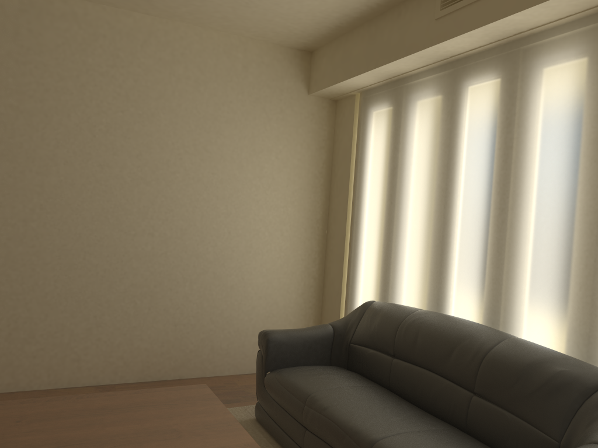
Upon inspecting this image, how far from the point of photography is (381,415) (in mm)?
2659

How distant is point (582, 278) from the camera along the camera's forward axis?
2.60 meters

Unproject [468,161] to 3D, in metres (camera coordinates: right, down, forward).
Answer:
(1.10, -0.40, 3.34)

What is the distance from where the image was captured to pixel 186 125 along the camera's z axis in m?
4.36

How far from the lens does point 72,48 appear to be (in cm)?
396

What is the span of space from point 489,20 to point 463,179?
980 millimetres

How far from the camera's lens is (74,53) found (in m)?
3.96

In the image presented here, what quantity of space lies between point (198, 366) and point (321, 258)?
150 cm

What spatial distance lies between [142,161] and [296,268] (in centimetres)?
169

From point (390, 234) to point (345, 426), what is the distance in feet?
5.91

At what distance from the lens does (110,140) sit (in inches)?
161

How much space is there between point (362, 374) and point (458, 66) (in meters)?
2.18

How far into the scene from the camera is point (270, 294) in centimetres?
477

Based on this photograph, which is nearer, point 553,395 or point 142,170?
point 553,395

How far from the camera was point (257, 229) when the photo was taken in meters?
4.68

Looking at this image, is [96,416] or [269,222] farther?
[269,222]

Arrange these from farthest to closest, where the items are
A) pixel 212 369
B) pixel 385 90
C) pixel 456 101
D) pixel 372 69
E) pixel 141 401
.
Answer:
pixel 212 369 → pixel 385 90 → pixel 372 69 → pixel 456 101 → pixel 141 401

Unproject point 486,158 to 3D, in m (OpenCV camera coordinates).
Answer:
(1.16, -0.40, 3.21)

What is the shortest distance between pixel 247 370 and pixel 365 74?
2.76m

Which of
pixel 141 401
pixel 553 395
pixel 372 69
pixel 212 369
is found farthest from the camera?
pixel 212 369

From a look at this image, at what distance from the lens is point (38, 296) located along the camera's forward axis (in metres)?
3.93

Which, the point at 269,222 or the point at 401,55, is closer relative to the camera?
the point at 401,55

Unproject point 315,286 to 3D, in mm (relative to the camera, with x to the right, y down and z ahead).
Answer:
(154, 597, 4970)
